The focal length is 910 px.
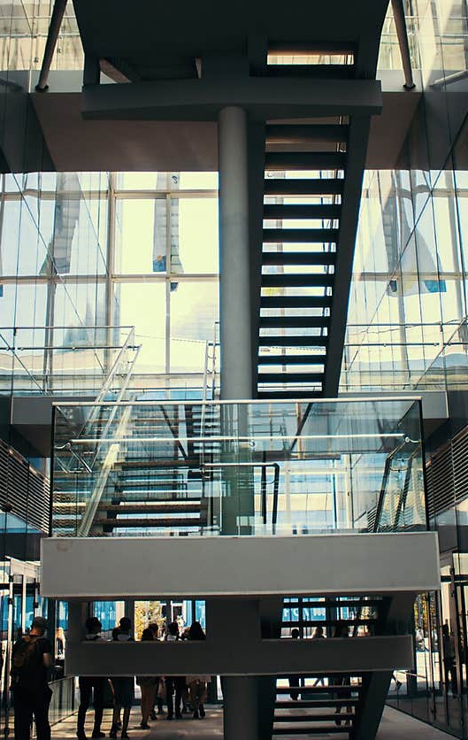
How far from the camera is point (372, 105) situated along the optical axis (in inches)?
463

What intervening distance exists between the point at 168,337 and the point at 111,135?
45.7 feet

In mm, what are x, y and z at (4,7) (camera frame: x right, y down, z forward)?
(-3520, -5571, 14183)

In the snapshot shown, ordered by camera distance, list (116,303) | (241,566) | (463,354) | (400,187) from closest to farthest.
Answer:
(241,566) → (463,354) → (400,187) → (116,303)

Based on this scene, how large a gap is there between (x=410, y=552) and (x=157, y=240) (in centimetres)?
2376

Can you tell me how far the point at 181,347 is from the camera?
28.9 meters

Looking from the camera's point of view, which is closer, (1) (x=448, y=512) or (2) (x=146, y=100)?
(2) (x=146, y=100)

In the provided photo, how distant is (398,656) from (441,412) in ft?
21.7

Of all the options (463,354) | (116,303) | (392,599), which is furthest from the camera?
(116,303)

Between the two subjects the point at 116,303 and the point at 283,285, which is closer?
the point at 283,285

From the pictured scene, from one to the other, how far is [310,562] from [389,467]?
146cm

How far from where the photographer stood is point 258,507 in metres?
8.03

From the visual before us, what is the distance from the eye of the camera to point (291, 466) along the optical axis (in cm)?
823

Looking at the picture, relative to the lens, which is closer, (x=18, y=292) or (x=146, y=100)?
(x=146, y=100)

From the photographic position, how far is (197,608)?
2259 cm

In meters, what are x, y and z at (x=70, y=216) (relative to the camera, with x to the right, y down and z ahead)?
(-3.46, -3.25, 19.39)

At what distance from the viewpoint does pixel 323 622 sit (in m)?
9.55

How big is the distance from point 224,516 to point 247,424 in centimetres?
89

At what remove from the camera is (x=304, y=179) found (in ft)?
41.4

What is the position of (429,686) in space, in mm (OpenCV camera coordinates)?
(3430, 5550, 15685)

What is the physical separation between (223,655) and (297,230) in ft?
22.2

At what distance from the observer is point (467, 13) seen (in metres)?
13.2

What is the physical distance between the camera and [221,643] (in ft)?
28.1
